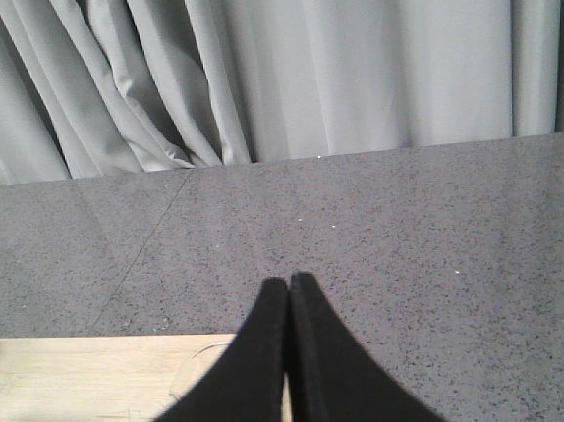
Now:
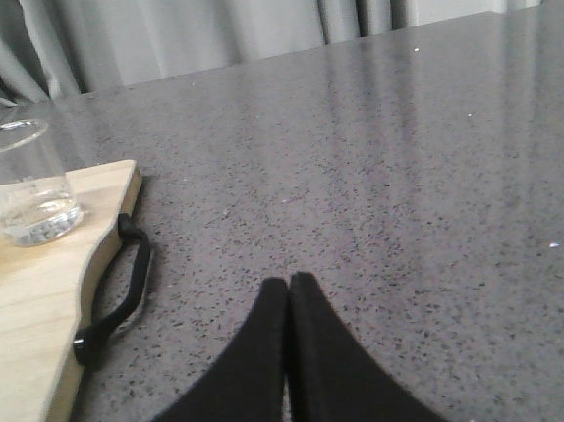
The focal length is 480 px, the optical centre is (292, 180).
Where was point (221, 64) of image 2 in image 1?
[392, 145]
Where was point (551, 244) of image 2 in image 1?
out of view
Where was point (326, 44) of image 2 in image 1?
[513, 135]
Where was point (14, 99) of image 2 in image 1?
[192, 159]
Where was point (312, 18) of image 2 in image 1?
[503, 107]
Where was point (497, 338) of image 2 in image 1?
out of view
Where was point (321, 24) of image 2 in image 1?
[512, 112]
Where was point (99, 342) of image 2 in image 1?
out of view
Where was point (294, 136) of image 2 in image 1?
[488, 323]
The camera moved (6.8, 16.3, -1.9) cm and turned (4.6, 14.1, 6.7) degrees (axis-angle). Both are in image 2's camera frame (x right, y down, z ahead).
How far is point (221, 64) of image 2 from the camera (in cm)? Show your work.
In image 1: (392, 145)
Lens distortion: small
Corrected for the turn = (392, 145) rotated by (-4.6, -14.1, -6.7) degrees = (270, 180)
Shift in y = 180 - 64 = 116 px
Pixels from centre = 180 - 180 = 0 px
Depth = (focal length * move down - pixels from centre * move ahead) / shift = (480 * 16.3 - 0 * (-1.9)) / 116 = (7824 - 0) / 116 = 7824 / 116 = 67.4 cm
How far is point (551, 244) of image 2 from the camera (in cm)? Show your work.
In image 1: out of view, so can't triangulate
Estimated depth: about 23.1 cm
